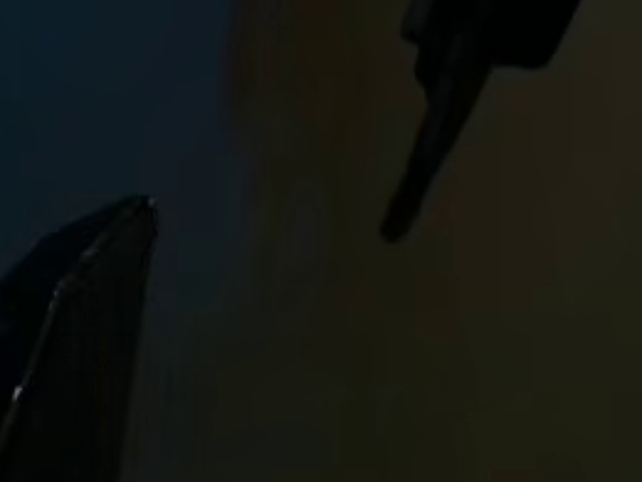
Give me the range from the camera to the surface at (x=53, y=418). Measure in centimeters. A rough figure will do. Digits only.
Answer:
8
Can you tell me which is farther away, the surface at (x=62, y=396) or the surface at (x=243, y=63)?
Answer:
surface at (x=243, y=63)
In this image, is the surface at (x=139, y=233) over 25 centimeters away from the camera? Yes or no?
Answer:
no
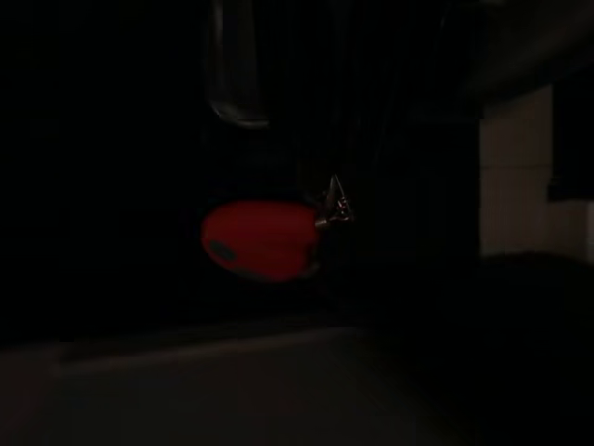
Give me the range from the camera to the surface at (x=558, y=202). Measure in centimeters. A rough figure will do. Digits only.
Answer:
87
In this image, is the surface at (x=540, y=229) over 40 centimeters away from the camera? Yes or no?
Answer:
yes
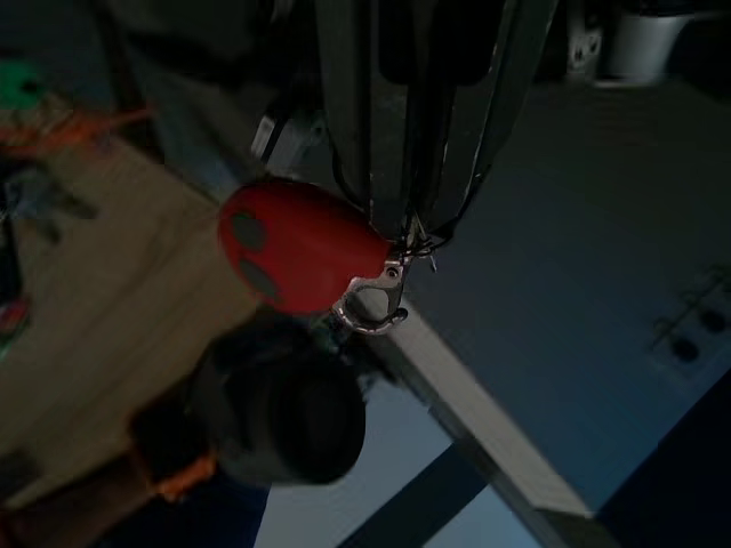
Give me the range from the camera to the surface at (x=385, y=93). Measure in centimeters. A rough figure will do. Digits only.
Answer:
7
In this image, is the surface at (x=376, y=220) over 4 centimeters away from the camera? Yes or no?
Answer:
yes
